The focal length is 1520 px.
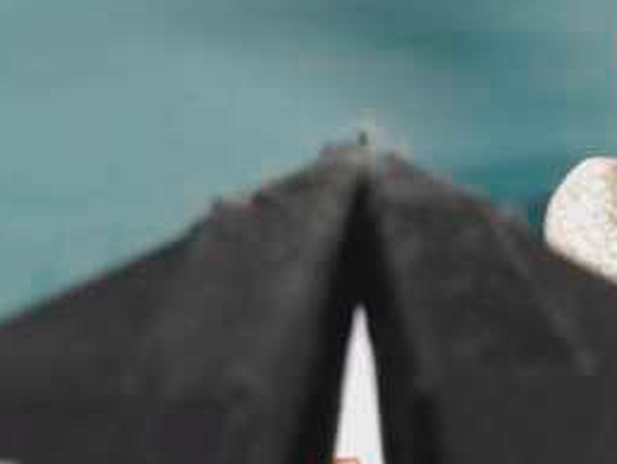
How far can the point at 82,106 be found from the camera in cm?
65.8

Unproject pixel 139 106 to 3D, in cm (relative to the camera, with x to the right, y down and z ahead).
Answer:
(-7.3, -5.4, 65.7)

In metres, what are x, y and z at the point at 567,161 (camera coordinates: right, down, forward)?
(0.106, -0.029, 0.618)

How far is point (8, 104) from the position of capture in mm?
661

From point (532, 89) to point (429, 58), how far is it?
51 millimetres

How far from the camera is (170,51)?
0.690 meters

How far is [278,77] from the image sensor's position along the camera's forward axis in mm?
672

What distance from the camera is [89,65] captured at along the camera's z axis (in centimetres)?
68.2

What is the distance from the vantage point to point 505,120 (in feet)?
2.108

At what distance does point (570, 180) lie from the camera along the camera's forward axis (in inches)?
22.18

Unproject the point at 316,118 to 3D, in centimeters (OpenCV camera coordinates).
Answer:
(0.4, -4.8, 64.7)

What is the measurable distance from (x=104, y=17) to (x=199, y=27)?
0.046 meters

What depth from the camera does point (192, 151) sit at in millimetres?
631

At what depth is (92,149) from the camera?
63.4 centimetres
